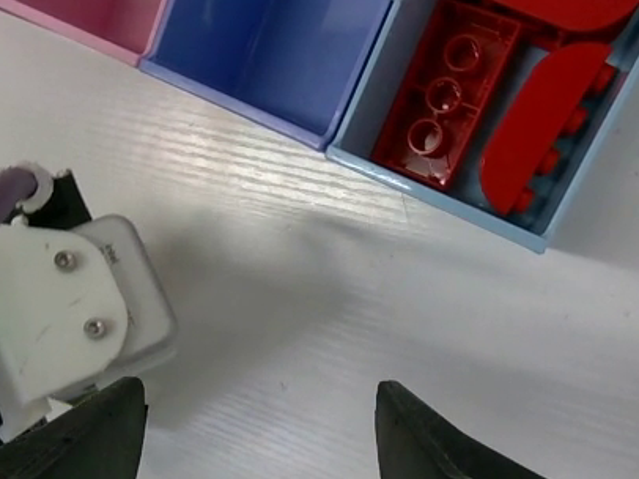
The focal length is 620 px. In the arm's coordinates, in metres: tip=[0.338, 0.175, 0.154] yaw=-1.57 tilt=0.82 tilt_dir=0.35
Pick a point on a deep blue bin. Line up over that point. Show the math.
Deep blue bin: at (273, 22)
Going straight down, the gripper lands at: (376, 325)
Offset right in the picture ≈ -0.046 m
Offset up in the picture ≈ 0.132 m
Picture right, in the arm's axes = (cos(yaw), sin(yaw)) = (cos(-1.57), sin(-1.57)) = (0.001, -1.000)
Picture up, in the arm's axes = (-sin(yaw), cos(yaw)) = (1.000, 0.001)
Move = offset right × picture right + offset up × picture up = -0.046 × (0.001, -1.000) + 0.132 × (1.000, 0.001) = (0.132, 0.046) m
Goal = tip + move = (0.338, 0.175) + (0.132, 0.046) = (0.470, 0.221) m
Length of the move = √(0.132² + 0.046²) = 0.140 m
Already lined up (within 0.02 m)? 0.140 ≥ 0.02, so no
